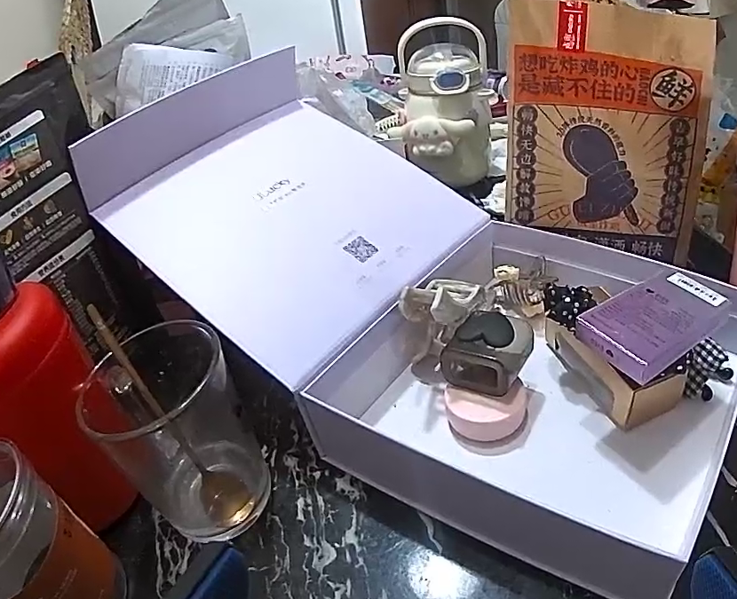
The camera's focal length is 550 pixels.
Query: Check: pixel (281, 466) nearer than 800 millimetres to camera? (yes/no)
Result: Yes
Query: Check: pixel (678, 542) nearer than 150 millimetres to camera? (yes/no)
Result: No
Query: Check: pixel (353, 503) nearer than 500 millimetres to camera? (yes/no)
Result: Yes
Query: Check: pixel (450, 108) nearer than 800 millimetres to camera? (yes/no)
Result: Yes
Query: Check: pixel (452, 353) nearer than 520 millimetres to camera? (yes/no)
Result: Yes
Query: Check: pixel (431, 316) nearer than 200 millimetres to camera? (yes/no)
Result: No
